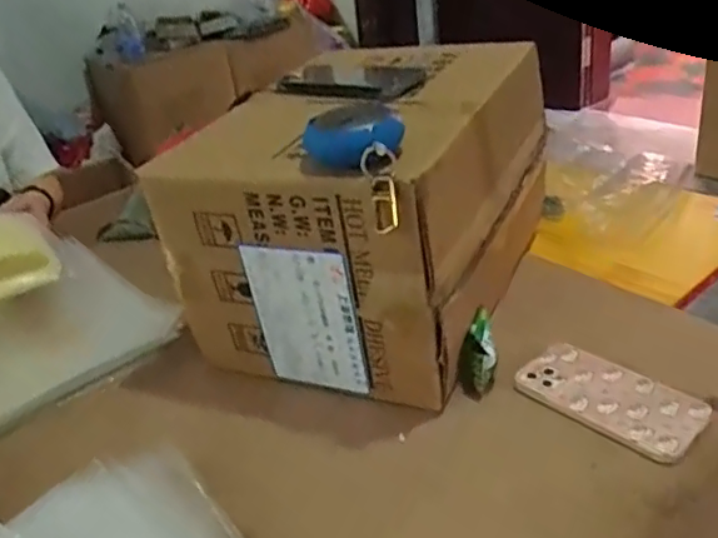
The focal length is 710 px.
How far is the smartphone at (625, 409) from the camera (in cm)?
64.7
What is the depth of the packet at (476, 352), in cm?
68.0
